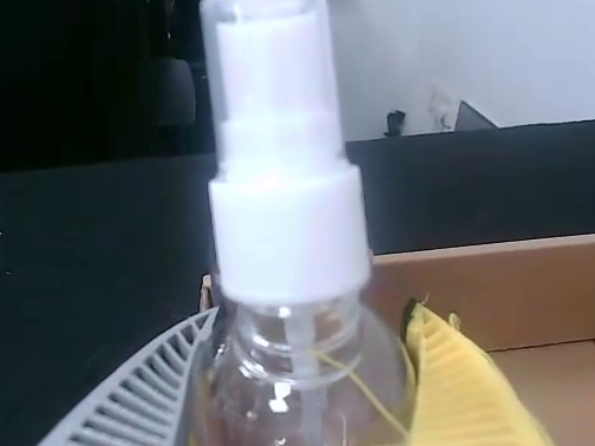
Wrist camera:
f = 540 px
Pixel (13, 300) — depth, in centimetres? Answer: Somewhere near 25 cm.
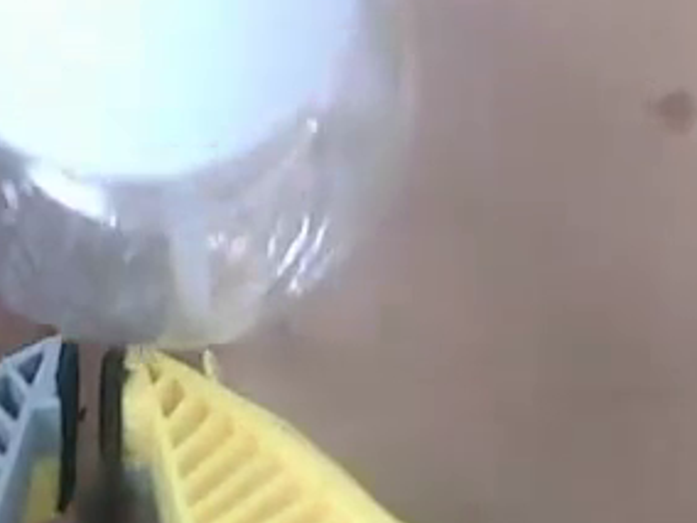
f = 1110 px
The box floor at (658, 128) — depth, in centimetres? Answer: Somewhere near 18 cm.
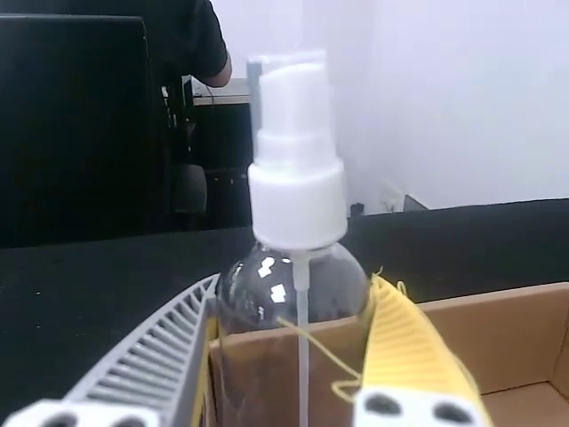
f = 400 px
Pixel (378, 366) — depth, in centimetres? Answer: Somewhere near 9 cm.
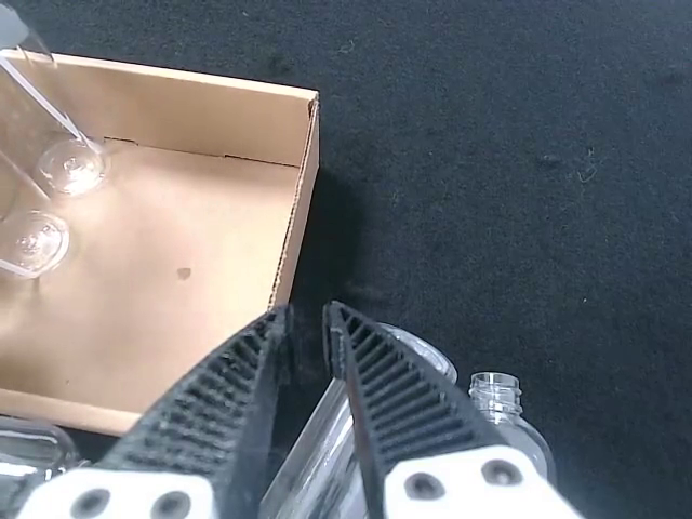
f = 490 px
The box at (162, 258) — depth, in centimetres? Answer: Somewhere near 23 cm.
